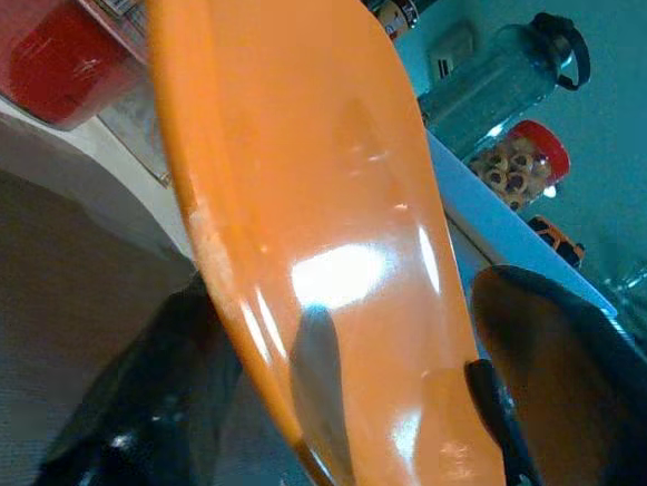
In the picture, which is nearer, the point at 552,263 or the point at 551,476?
the point at 551,476

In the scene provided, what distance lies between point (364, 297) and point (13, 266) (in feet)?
0.478

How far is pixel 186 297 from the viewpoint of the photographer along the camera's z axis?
0.238ft

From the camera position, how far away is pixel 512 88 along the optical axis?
0.695 meters

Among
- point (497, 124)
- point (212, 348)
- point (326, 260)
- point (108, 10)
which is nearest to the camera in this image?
point (212, 348)

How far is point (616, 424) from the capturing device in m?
0.060

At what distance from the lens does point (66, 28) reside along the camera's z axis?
280mm

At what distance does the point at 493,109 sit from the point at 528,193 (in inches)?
5.95

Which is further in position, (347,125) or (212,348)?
(347,125)

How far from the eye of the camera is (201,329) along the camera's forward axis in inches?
2.66

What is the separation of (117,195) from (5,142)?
8.8 centimetres

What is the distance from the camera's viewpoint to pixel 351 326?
0.429ft

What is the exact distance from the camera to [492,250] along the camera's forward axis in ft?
1.365

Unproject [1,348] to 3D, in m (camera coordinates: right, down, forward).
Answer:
(-0.108, 0.035, 0.155)

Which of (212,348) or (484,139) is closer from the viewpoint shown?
(212,348)

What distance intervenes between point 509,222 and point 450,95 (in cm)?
37.2

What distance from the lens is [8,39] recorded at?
277 mm

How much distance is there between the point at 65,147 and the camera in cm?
32.0

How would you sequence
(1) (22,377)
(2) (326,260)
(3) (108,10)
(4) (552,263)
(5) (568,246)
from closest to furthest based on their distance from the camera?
(2) (326,260) < (1) (22,377) < (3) (108,10) < (4) (552,263) < (5) (568,246)

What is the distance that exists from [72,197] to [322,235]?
0.212 metres

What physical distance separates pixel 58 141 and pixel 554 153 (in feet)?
1.984

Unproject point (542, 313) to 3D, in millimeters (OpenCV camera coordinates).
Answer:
(38, 12, 77)

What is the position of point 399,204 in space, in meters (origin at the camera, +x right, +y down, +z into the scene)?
(0.034, -0.017, 0.203)
